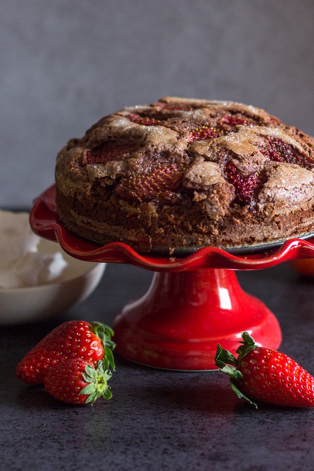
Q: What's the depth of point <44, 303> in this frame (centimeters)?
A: 56 cm
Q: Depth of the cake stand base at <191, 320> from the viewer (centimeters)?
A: 54 cm
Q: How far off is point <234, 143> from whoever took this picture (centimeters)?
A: 49 cm
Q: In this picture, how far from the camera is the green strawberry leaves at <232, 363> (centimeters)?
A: 48 cm
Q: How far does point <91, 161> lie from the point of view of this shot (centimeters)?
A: 51 cm
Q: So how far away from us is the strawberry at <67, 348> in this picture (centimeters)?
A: 49 cm
